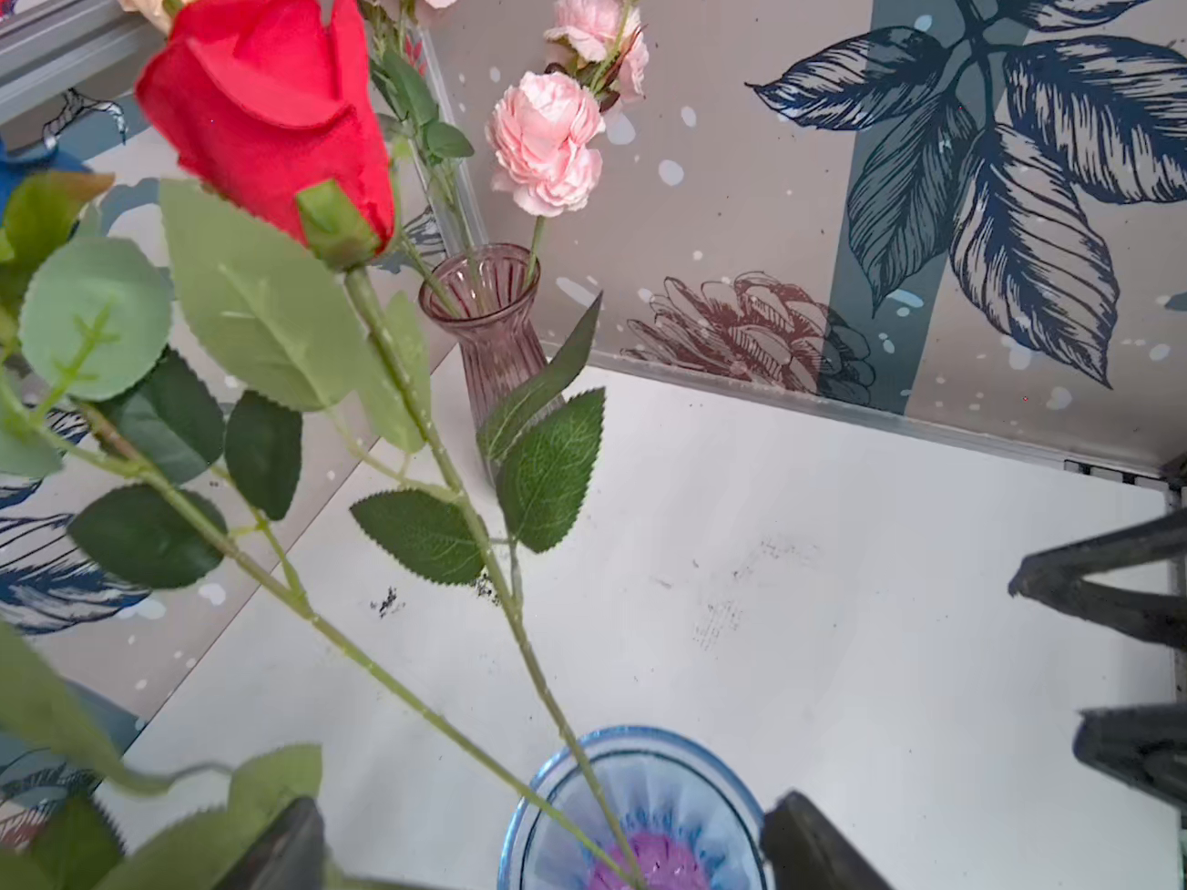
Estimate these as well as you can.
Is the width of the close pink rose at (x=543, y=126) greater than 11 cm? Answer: no
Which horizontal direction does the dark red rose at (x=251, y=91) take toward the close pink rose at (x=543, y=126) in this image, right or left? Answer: right
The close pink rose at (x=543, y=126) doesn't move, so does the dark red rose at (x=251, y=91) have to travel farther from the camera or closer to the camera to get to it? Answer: farther
